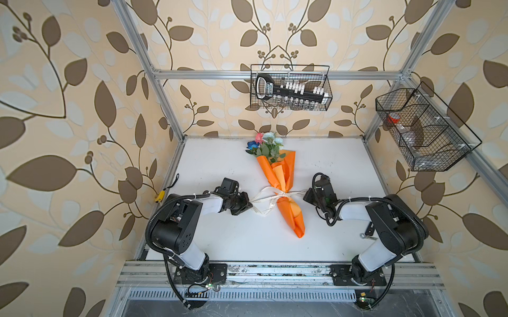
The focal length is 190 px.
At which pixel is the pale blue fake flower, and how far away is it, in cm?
(272, 144), 116.1 cm
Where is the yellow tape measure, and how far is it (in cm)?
(160, 196), 98.2 cm
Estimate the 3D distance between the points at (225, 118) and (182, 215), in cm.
74.2
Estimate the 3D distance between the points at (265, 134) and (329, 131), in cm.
41.9
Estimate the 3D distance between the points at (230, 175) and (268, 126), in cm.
38.7
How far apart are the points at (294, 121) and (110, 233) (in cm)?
101.2
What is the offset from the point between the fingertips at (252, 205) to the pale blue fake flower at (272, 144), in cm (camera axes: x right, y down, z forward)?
11.2, -31.0, 22.3
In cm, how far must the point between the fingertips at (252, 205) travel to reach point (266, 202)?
7.3
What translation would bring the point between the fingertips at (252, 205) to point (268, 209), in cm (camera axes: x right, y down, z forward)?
8.1, 1.6, -0.8
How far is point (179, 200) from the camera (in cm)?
52.9
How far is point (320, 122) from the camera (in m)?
1.18
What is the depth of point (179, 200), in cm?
52.9
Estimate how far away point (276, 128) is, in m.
1.22
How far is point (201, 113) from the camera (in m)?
1.14
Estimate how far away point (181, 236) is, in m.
0.46
